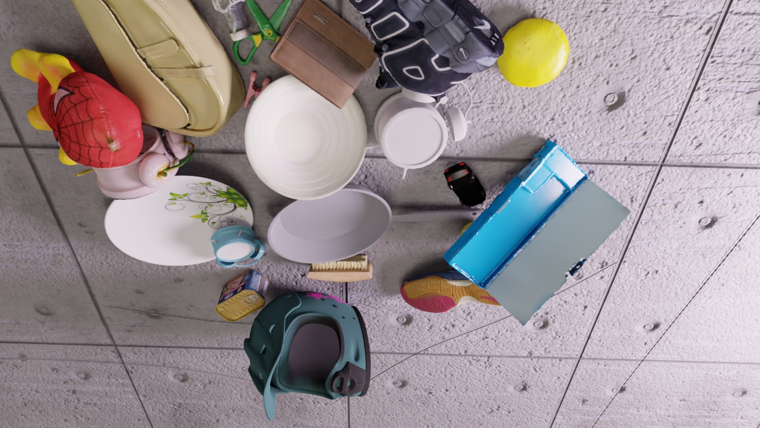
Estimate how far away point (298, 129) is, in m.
0.750
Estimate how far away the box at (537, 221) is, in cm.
85.6
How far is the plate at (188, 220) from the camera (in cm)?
90.4
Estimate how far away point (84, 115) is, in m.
0.667
